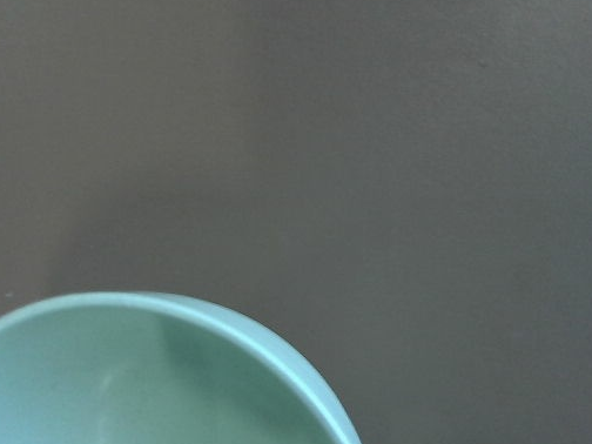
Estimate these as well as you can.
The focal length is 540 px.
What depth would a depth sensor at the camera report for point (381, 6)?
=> 7.9 inches
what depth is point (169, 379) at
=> 7.9 inches
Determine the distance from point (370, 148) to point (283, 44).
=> 2.1 inches
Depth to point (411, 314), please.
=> 7.5 inches
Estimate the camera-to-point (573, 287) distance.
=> 7.0 inches
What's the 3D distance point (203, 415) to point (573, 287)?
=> 5.4 inches
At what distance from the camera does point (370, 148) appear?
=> 7.8 inches
